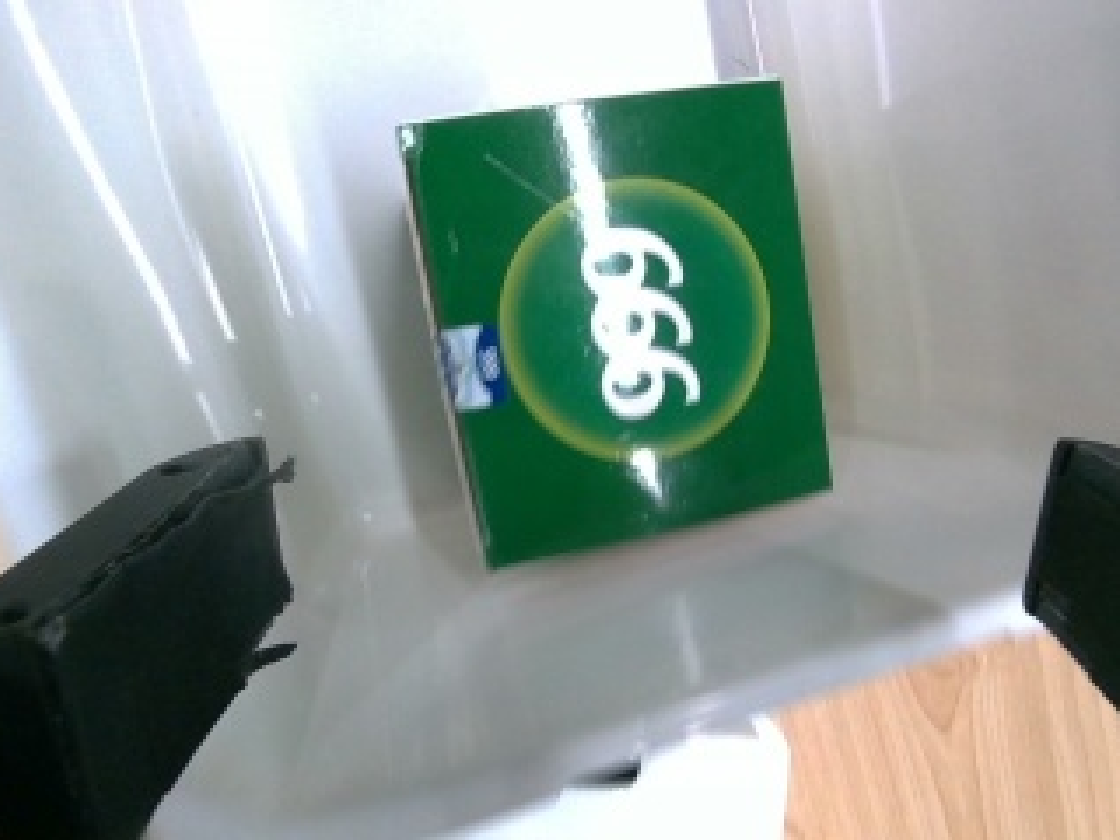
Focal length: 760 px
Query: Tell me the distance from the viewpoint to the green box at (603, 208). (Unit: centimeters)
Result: 14.8 centimeters
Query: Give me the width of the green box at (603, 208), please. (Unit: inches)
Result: 3.0 inches
